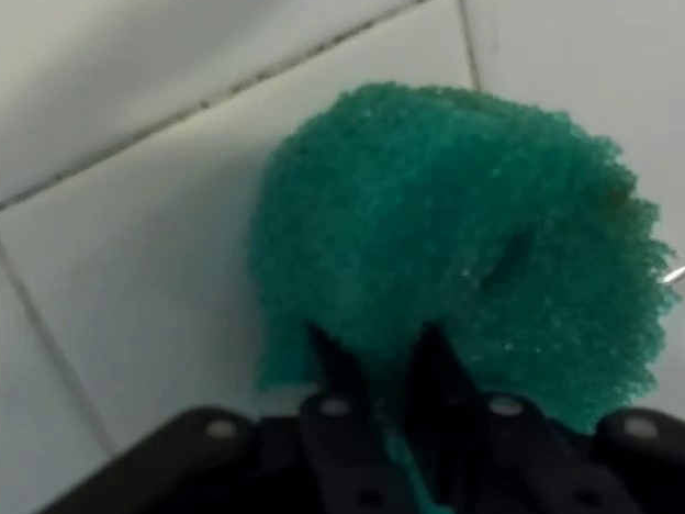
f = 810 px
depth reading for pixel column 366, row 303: 15 centimeters
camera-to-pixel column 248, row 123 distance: 17 centimeters
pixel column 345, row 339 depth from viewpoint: 15 centimeters
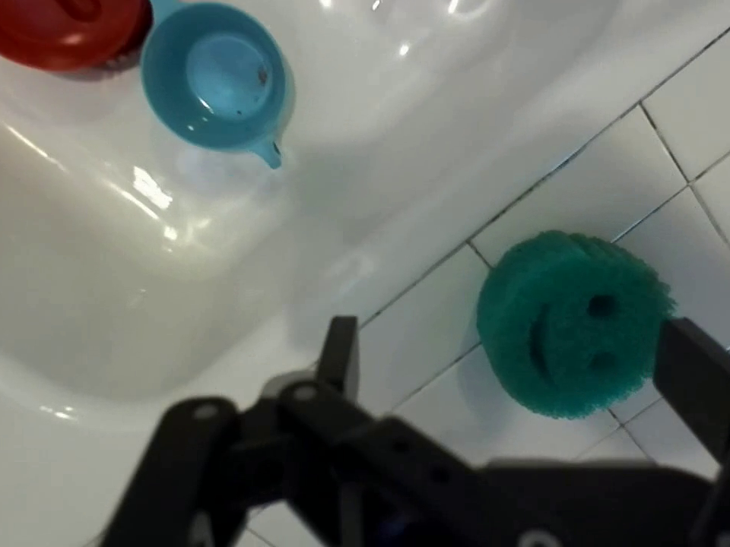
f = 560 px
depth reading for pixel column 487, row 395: 34 centimeters
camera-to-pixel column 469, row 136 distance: 31 centimeters
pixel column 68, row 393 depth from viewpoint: 34 centimeters
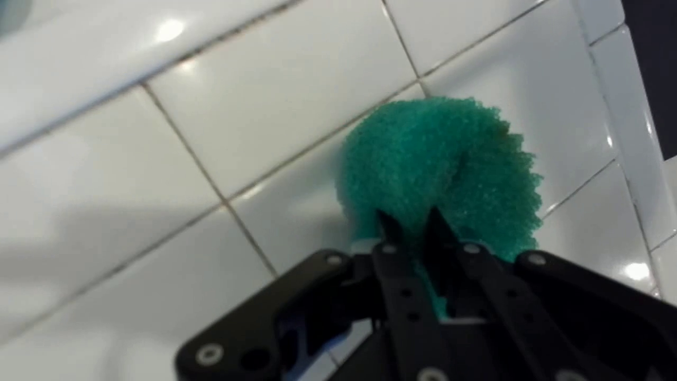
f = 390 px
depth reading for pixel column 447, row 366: 7 centimeters
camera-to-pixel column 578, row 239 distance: 25 centimeters
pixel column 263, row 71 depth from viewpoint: 17 centimeters
